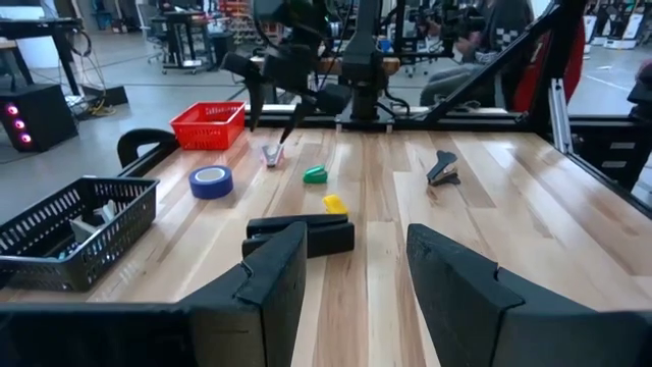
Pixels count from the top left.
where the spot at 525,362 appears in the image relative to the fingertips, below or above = below
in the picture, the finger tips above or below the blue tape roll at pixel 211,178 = below
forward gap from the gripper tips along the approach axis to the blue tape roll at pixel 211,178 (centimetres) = 36
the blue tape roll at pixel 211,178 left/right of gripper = left
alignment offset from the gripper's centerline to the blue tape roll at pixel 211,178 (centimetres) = left by 18, then down by 10
